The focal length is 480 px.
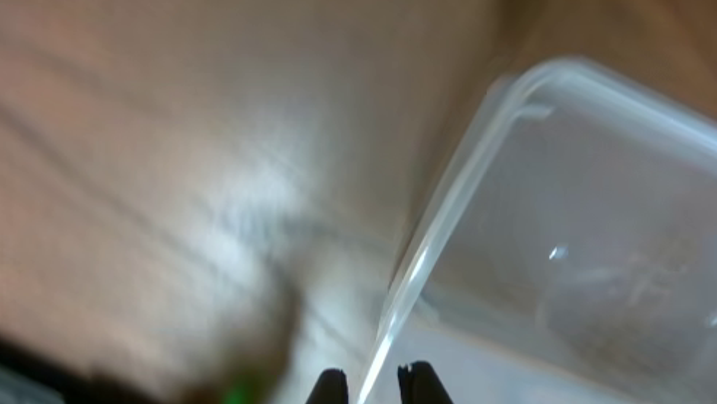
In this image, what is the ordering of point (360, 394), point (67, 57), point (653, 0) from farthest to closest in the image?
point (360, 394) > point (67, 57) > point (653, 0)

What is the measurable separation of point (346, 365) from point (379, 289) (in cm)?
6.4

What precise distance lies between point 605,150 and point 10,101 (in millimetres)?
339

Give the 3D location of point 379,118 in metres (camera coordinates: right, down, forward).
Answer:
(0.012, -0.047, 0.269)

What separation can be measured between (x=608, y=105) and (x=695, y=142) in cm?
5.8

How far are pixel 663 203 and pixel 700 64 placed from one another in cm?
8.0

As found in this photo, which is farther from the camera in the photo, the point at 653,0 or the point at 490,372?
the point at 490,372

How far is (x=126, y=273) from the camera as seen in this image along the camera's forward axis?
0.314m

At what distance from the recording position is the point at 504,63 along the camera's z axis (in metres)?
0.254

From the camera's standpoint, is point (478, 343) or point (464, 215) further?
point (478, 343)

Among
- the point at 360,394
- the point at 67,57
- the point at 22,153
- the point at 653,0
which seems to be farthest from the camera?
the point at 360,394

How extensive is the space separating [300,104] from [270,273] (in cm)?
10.9

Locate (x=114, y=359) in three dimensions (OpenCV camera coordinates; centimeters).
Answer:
(-16.9, 10.9, 33.7)

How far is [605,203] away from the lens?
0.272 m

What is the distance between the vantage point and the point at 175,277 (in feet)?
1.025

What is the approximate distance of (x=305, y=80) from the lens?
0.873 ft

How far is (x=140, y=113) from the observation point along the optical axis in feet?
0.917

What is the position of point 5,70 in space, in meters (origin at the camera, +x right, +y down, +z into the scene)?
(-0.194, -0.072, 0.278)

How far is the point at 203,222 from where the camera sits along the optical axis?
0.298 metres

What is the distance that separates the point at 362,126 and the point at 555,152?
0.113 meters

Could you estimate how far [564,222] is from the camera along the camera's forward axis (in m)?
0.279

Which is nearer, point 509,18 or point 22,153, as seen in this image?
point 509,18

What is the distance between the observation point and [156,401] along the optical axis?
1.136 feet
